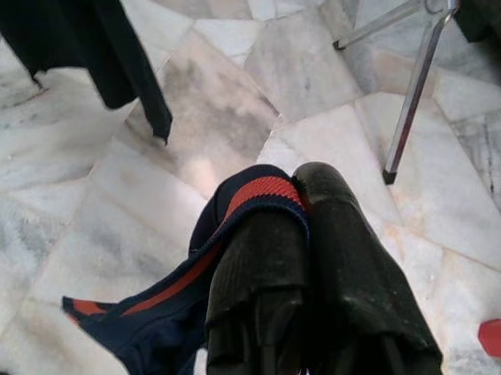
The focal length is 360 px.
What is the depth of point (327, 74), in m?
0.93
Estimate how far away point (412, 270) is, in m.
0.79
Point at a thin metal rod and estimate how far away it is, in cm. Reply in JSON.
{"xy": [434, 28], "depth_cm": 62.2}
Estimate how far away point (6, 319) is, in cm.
64.0
